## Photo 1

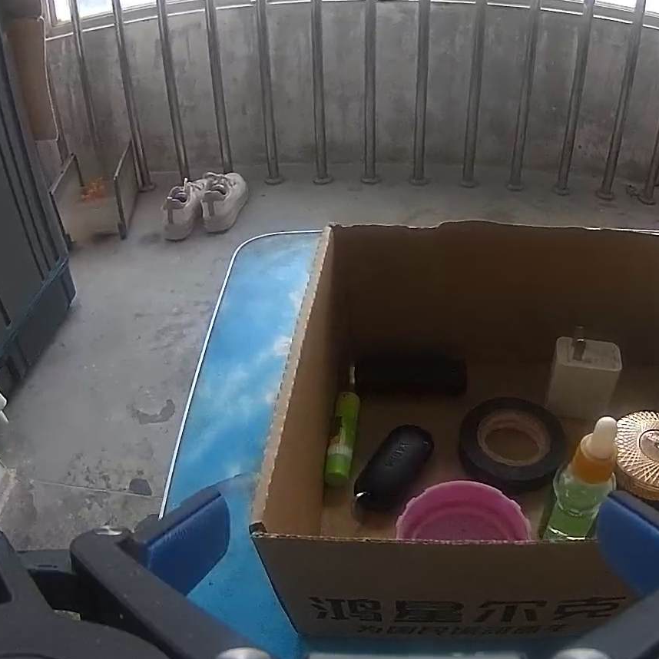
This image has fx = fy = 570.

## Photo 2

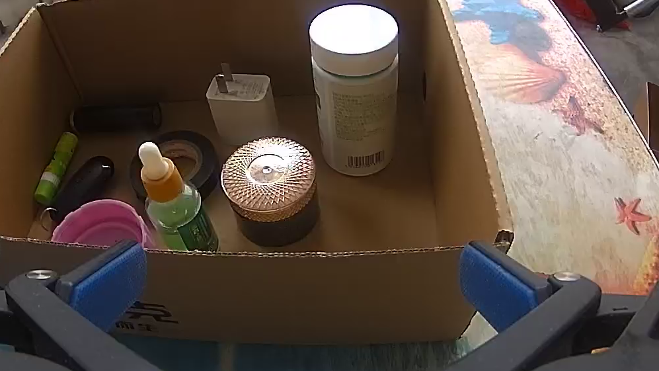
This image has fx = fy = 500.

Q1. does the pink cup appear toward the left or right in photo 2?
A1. left

